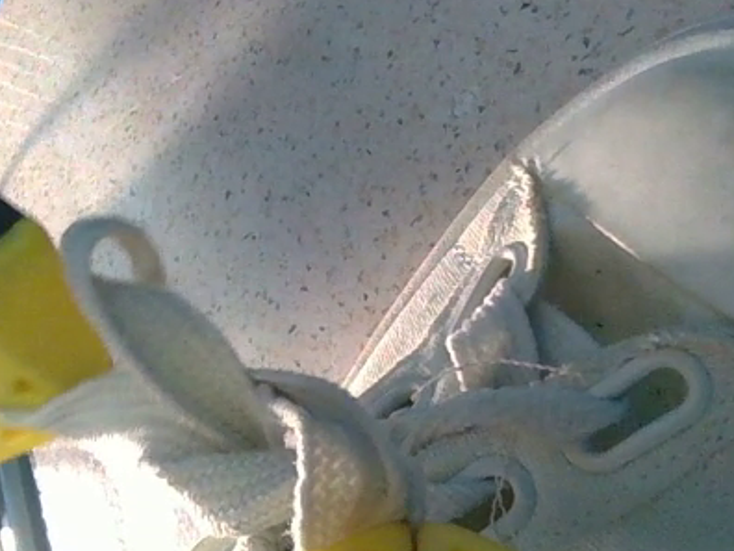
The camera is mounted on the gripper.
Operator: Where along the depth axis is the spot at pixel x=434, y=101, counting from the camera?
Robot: 22.4 centimetres.
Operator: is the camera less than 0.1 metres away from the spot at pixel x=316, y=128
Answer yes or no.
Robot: No.
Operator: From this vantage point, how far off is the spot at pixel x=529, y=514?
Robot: 10.9 centimetres.
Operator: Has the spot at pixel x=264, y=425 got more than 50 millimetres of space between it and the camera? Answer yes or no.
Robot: Yes.
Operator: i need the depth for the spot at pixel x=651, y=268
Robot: 11.2 centimetres.
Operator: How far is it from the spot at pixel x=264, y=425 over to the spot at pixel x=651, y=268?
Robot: 6.4 centimetres.
